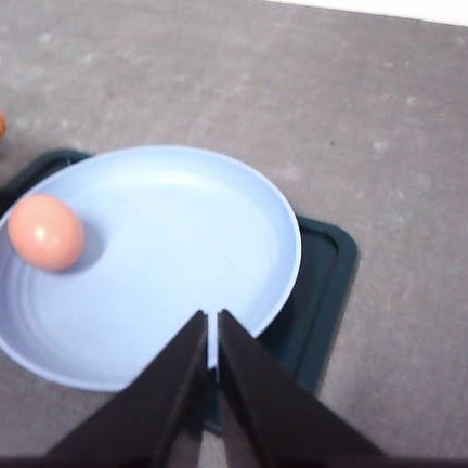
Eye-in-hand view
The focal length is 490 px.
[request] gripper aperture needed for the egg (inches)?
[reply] The span of the egg from edge to edge is 1.9 inches.
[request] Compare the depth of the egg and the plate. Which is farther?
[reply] In terms of distance to the camera, between the egg and the plate the larger belongs to the plate.
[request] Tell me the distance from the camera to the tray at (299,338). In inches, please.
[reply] As far as I can tell, the tray at (299,338) is 11.3 inches from the camera.
